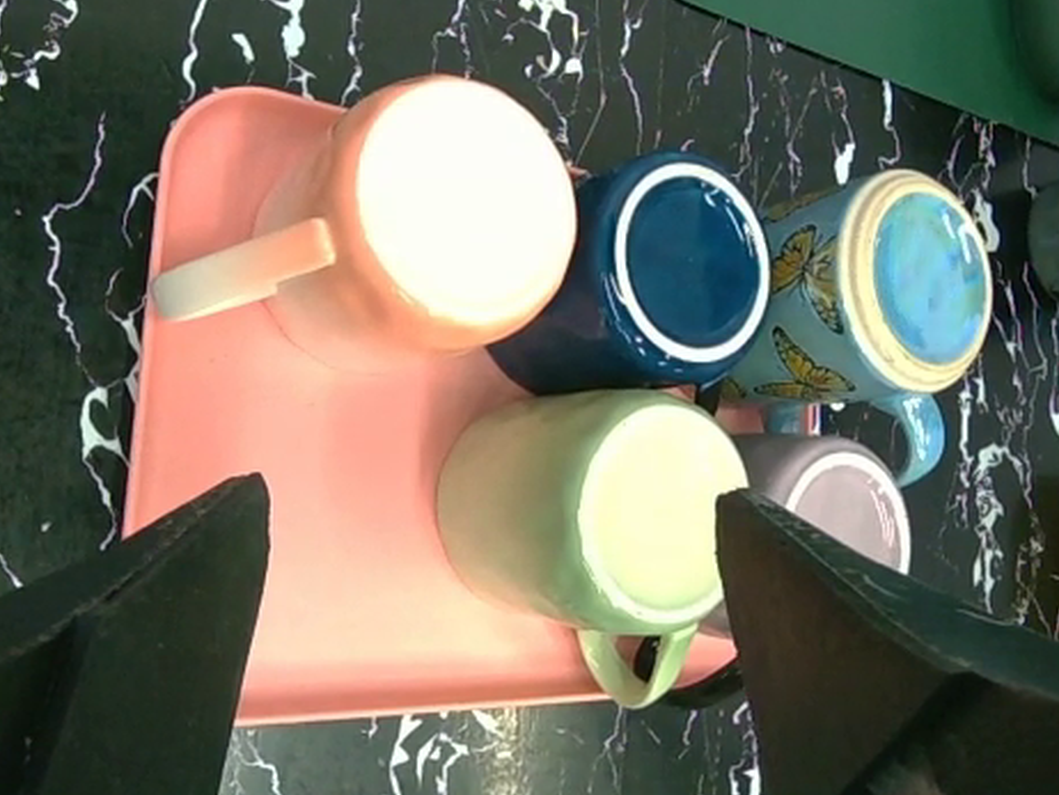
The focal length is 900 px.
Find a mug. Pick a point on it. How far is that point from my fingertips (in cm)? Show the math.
Where the fingertips would meet: at (498, 504), depth: about 14.9 cm
Mug: at (576, 505), depth: about 27.5 cm
Ahead = object depth - fingertip depth = 27.5 - 14.9 = 12.6 cm
Right of the fingertips: about 2.2 cm
Down from the fingertips: about 1.6 cm
Distance = sqrt(ahead^2 + right^2 + down^2) = sqrt(12.6^2 + 2.2^2 + 1.6^2) = 12.9 cm
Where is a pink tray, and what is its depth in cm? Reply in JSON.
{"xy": [372, 631], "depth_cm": 33.0}
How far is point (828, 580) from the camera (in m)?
0.10
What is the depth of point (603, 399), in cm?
29.7
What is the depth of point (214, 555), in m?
0.12
